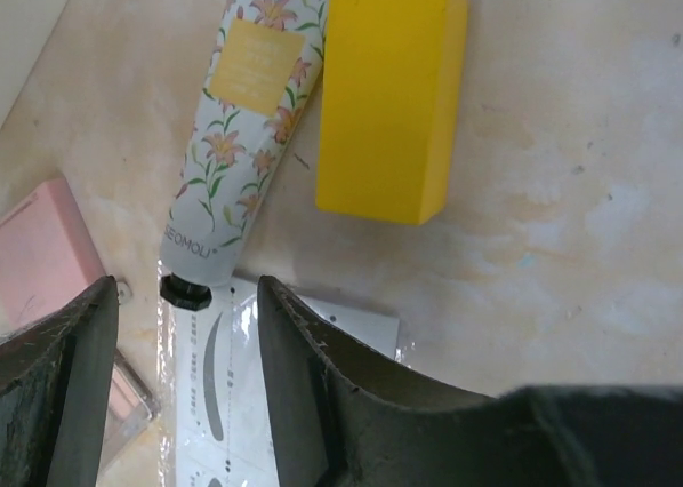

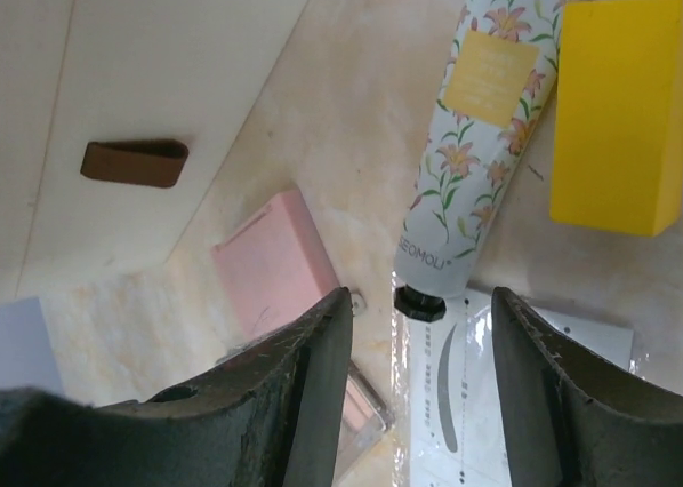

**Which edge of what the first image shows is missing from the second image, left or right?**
right

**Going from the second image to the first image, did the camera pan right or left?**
right

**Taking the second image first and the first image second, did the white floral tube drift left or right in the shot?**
left

